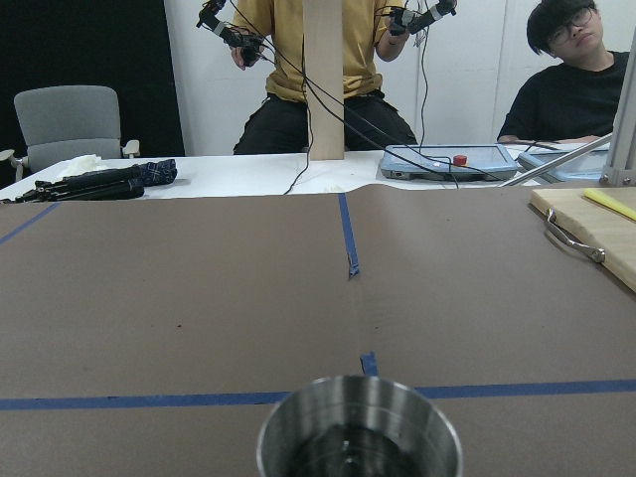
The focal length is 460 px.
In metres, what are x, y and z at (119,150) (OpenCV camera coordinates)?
(-0.946, -0.431, 2.198)

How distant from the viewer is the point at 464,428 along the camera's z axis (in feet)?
0.86

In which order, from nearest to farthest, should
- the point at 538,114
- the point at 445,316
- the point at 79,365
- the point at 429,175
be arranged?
1. the point at 79,365
2. the point at 445,316
3. the point at 429,175
4. the point at 538,114

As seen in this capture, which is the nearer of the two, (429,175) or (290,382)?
(290,382)

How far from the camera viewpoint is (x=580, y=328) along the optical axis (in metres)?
0.34

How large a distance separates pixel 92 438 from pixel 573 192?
1.835 ft

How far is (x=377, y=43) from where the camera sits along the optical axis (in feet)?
5.10

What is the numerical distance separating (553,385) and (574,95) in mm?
1495

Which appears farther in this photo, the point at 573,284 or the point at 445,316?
the point at 573,284

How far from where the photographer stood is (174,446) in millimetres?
259

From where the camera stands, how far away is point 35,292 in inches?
16.72

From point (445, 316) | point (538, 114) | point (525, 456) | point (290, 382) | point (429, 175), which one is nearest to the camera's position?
point (525, 456)

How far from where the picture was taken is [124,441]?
263 mm

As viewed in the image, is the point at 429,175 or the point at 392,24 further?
the point at 392,24

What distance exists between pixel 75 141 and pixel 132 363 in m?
2.16

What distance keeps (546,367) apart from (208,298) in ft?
0.88

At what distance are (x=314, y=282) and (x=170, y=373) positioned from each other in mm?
154

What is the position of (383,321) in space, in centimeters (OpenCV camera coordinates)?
(5.1, 6.3, 36.3)

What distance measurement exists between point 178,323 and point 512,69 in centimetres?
250.3

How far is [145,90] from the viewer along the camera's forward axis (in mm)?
2219

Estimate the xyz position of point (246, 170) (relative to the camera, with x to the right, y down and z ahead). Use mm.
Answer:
(-183, -180, 1178)

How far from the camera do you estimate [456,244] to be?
48.4 cm

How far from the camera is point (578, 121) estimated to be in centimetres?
149.4
